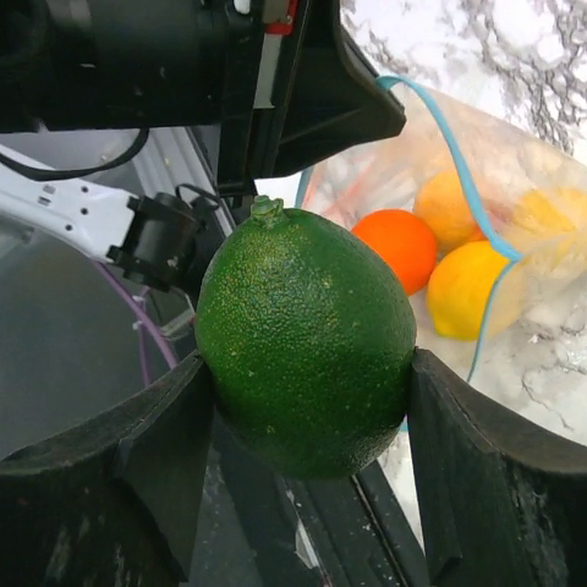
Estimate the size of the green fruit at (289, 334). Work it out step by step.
Physical size: about 6.7 cm
Opposite edges: (206, 273), (403, 417)
Apparent size = sqrt((403 - 206)^2 + (417 - 273)^2) = 244 px
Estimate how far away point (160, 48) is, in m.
0.14
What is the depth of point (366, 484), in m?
0.44
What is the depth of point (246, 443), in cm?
13.1
